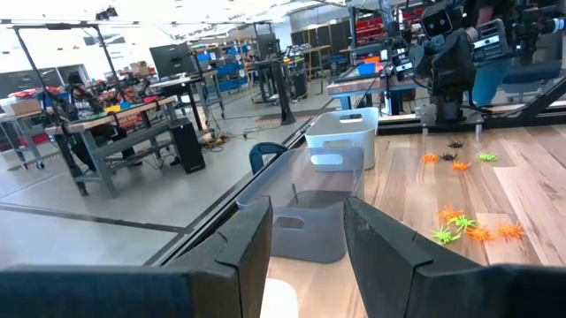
(1) From the camera's point of view, which is nearer: the spot at pixel [157, 164] or the spot at pixel [288, 113]?
Solution: the spot at pixel [157, 164]
(2) From the camera's point of view, which is nearer: the spot at pixel [253, 140] or the spot at pixel [302, 98]?
Solution: the spot at pixel [253, 140]
(3) From the camera's point of view, which is nearer: the spot at pixel [121, 14] or the spot at pixel [120, 182]?
Solution: the spot at pixel [120, 182]
(4) Find the depth of the spot at pixel [440, 295].
Solution: 0.05 m
(5) How far does the spot at pixel [253, 140] sit from the spot at pixel [288, 113]?
Solution: 0.81 m
